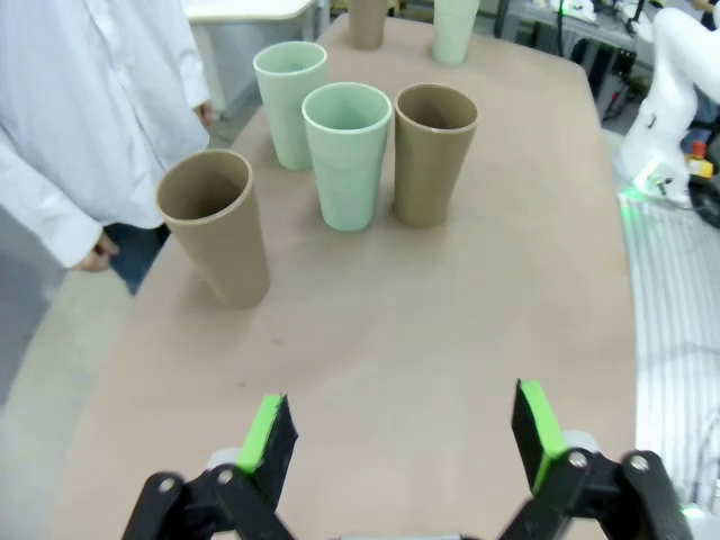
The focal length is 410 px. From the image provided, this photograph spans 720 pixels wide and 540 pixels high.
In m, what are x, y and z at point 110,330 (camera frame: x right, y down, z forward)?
(-0.975, 0.208, 1.377)

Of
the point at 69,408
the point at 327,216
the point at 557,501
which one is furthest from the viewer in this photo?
the point at 69,408

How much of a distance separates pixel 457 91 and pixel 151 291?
418mm

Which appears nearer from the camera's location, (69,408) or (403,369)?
(403,369)

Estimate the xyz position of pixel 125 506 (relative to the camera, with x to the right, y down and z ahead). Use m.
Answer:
(-0.234, 0.228, 0.311)

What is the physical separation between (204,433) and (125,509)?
0.400 feet

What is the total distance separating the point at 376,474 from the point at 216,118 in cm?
214.7

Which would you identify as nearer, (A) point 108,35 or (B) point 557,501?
(B) point 557,501

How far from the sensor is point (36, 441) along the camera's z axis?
110.6cm

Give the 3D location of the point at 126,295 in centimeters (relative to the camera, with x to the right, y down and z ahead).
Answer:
(-94.6, 7.5, 146.3)

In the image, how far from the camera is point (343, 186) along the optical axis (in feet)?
1.38

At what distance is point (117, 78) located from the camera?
0.47 metres

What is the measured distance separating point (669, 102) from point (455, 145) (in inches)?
24.22

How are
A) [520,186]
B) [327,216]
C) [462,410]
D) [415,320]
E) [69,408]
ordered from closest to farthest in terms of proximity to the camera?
[462,410]
[415,320]
[327,216]
[520,186]
[69,408]

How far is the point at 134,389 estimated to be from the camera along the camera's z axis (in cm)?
38.0

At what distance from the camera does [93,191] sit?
529 mm

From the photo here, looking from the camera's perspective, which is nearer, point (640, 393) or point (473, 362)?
point (473, 362)

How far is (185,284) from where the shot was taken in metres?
0.45

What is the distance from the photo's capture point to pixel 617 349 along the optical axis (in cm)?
41.6

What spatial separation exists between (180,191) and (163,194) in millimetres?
24

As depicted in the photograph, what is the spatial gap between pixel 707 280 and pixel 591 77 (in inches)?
76.40

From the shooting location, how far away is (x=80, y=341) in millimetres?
1345

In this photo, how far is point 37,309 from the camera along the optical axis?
4.612 feet
